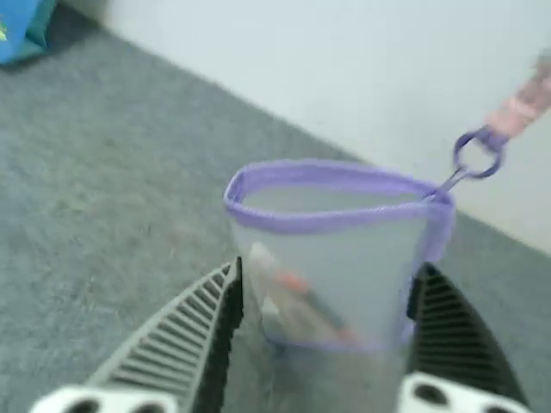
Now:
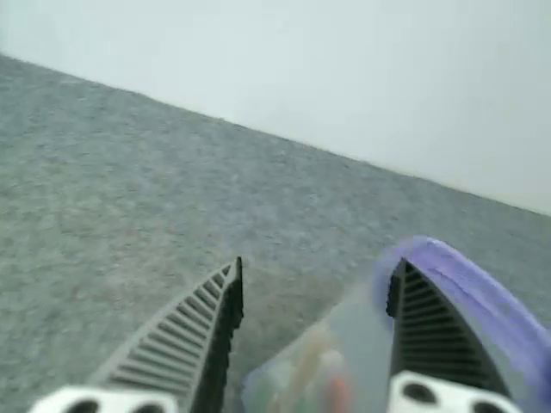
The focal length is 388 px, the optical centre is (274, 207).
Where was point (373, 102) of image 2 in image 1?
[417, 128]
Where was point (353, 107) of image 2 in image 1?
[399, 128]
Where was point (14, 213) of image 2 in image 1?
[114, 161]
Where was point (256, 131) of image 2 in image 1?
[310, 134]
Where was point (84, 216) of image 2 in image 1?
[164, 174]
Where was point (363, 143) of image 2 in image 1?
[402, 162]
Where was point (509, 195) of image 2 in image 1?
[530, 236]
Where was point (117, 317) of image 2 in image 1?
[178, 254]
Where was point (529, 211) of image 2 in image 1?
[547, 255]
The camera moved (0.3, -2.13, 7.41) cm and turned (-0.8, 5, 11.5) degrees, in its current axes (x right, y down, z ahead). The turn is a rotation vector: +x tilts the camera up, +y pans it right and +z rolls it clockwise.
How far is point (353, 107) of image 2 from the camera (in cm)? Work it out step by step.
Match in image 1: (399, 128)
Lens distortion: small
Without the rotation = (399, 128) rotated by (0.8, -5, -11.5) degrees = (345, 105)
Disparity in x = 345 - 353 = -8 px, too small to triangulate
Depth by eye: about 47.8 cm
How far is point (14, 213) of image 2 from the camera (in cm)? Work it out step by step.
Match in image 1: (114, 161)
Lens distortion: small
Without the rotation = (114, 161) rotated by (0.8, -5, -11.5) degrees = (66, 191)
Disparity in x = 66 - 14 = 52 px
Pixels from centre = 66 - 274 = -208 px
Depth = (focal length * move right - pixels from centre * move ahead) / disparity = (388 * 0.3 - (-208) * 7.41) / 52 = (116.4 - (-1541.28)) / 52 = 1657.68 / 52 = 31.9 cm
